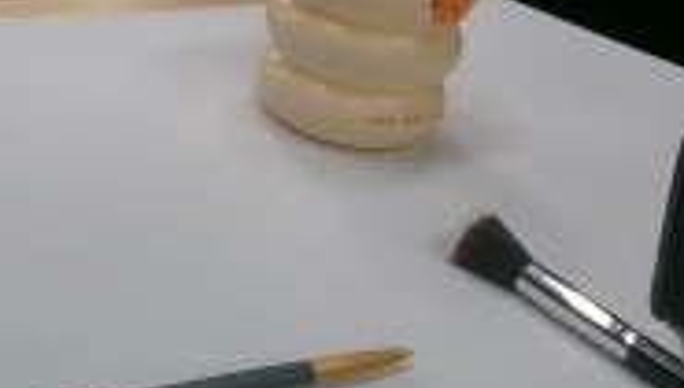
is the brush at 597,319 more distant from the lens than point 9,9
No.
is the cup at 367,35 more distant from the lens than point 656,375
Yes.
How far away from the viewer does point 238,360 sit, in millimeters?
259 mm.
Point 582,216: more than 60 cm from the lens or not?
No.
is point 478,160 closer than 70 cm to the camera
Yes.
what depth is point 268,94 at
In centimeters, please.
41.7 cm.
